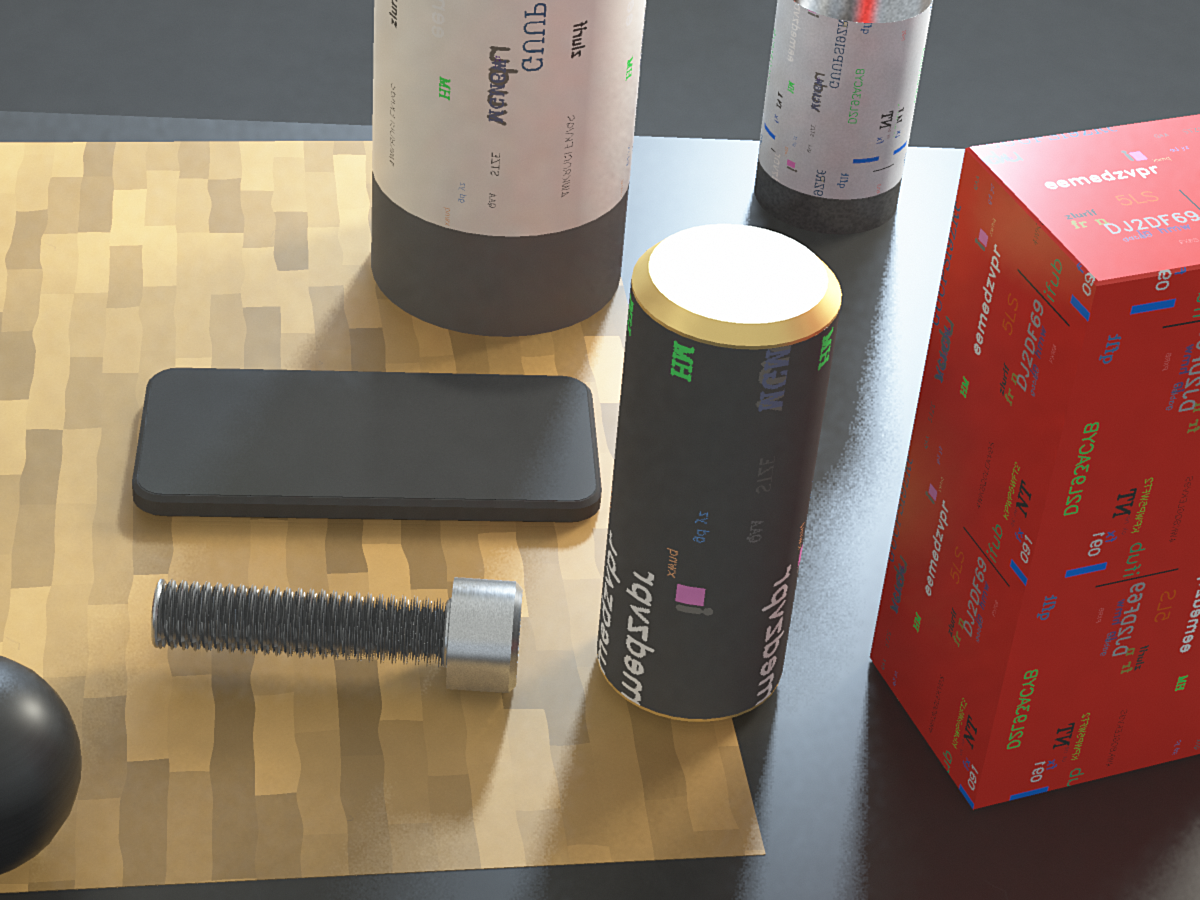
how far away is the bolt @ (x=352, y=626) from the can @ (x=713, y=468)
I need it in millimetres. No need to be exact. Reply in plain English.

The distance is about 117 millimetres.

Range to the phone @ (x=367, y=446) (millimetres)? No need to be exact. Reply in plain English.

The camera is 733 millimetres from the phone @ (x=367, y=446).

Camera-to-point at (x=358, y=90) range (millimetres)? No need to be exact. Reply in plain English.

Close to 2646 millimetres.

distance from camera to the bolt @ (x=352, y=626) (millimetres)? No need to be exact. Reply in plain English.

Around 648 millimetres.

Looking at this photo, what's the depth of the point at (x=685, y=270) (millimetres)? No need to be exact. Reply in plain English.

Maybe 593 millimetres.

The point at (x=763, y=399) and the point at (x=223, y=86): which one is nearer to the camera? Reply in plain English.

The closer one is the point at (x=763, y=399).

